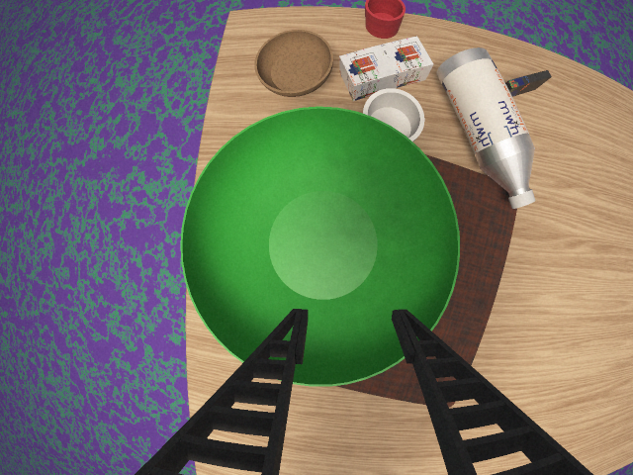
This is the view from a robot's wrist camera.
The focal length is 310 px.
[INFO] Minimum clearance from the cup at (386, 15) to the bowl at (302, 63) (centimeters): 6 centimetres
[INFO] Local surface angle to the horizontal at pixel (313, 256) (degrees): 0 degrees
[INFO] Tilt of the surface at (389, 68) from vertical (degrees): 89 degrees
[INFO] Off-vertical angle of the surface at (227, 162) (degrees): 9 degrees
